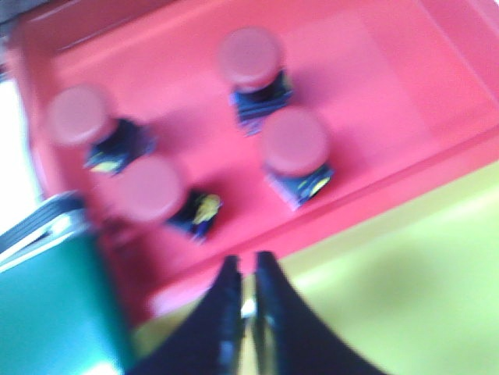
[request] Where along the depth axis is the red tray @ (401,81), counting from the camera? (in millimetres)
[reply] About 286 millimetres.
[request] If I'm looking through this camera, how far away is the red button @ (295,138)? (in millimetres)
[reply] About 198 millimetres.
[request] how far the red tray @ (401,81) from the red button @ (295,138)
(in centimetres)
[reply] About 13.5 centimetres.
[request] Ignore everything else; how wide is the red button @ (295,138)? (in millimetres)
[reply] About 34 millimetres.
